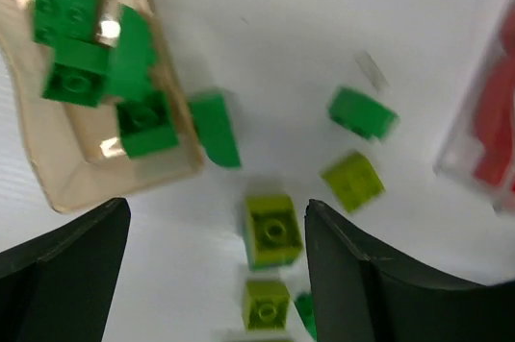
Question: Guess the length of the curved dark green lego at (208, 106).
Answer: close to 46 mm

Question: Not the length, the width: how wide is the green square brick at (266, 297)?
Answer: Roughly 34 mm.

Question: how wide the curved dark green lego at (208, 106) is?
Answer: The curved dark green lego at (208, 106): about 20 mm.

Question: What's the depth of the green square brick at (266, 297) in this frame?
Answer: That's 281 mm.

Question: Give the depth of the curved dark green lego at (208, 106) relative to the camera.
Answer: 217 mm.

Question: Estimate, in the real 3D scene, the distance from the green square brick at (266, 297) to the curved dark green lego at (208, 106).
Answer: 152 mm

